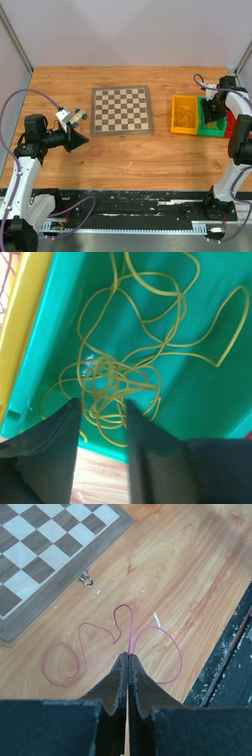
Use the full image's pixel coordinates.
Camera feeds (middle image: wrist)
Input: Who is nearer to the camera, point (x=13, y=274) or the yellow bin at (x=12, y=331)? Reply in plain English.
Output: The yellow bin at (x=12, y=331) is closest.
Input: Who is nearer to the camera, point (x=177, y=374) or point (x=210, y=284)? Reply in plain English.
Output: Point (x=210, y=284) is closest.
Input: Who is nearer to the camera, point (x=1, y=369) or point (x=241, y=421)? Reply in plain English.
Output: Point (x=1, y=369) is closest.
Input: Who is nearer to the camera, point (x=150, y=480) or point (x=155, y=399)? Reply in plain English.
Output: Point (x=150, y=480) is closest.
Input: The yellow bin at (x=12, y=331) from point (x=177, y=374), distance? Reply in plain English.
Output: They're about 134 mm apart.
